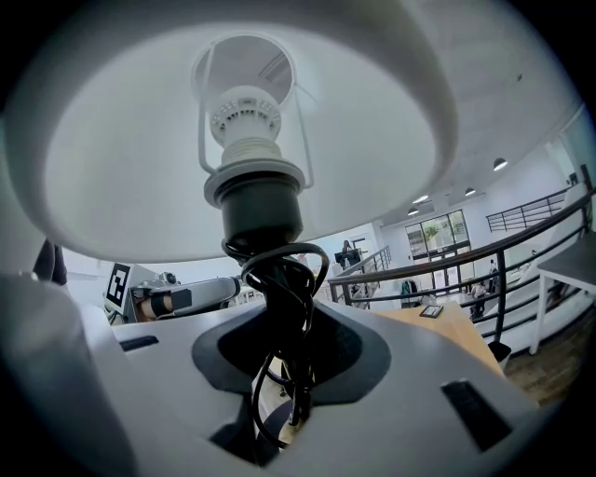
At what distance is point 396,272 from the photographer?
3.309ft

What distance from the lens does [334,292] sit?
55.80 inches

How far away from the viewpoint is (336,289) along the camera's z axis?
4.680 ft
